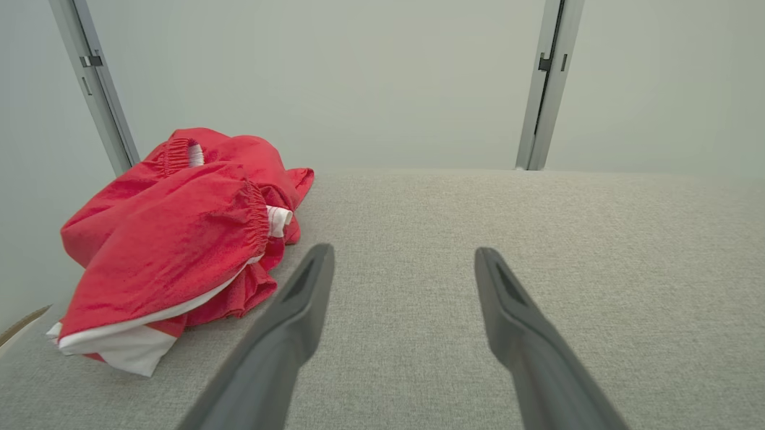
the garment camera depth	208 mm.
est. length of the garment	206 mm.
